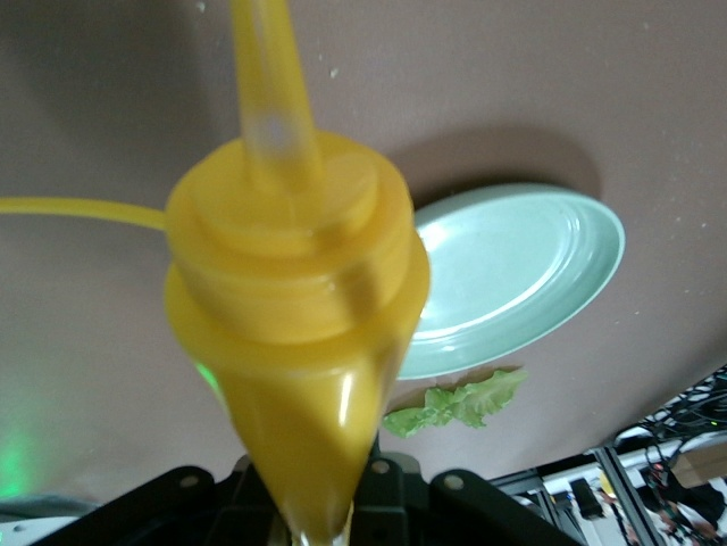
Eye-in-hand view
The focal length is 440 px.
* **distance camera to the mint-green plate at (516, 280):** 314mm
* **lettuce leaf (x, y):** (453, 405)
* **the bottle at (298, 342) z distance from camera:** 69mm
